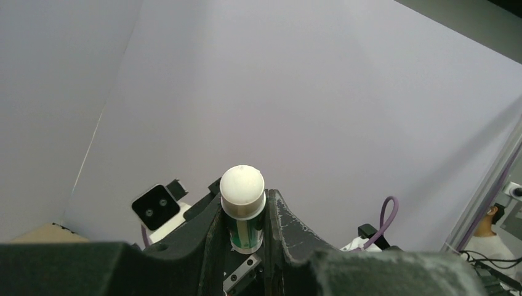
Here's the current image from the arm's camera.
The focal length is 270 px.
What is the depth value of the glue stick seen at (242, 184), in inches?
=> Roughly 4.2 in
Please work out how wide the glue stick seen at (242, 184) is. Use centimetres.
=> Roughly 1.6 cm
